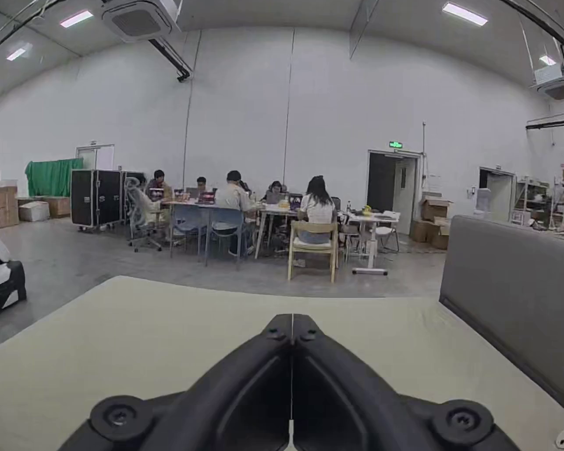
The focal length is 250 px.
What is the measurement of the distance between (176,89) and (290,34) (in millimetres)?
3363

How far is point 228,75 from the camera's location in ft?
18.074

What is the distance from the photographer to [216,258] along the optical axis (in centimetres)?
361.0

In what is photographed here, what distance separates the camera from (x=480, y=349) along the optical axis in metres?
0.727

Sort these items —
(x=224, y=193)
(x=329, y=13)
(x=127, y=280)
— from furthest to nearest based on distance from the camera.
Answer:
(x=329, y=13), (x=224, y=193), (x=127, y=280)

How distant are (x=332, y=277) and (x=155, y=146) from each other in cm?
561.0

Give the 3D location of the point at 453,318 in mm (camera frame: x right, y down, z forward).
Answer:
(850, 487, 1005)

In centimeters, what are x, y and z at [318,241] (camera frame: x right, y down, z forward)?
(42.8, 19.6, 292.1)

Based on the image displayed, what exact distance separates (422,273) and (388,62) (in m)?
5.543

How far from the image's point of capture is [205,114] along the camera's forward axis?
5687mm

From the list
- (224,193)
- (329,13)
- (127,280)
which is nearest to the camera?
(127,280)

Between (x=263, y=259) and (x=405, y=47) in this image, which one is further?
(x=405, y=47)

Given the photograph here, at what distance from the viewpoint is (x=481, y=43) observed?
13.235 ft

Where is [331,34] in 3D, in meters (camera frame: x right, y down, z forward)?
(1.277, -5.076, 5.239)

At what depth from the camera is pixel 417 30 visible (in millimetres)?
4499

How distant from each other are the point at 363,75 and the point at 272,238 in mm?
4707

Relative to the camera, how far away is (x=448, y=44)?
4.638m

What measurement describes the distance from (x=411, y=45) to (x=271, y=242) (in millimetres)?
6598

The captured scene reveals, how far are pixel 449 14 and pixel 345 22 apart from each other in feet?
8.909

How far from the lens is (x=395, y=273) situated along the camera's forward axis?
3.270 meters

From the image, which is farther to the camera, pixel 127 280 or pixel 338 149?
pixel 338 149

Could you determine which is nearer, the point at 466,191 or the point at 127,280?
the point at 127,280

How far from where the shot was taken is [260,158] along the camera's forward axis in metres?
5.818
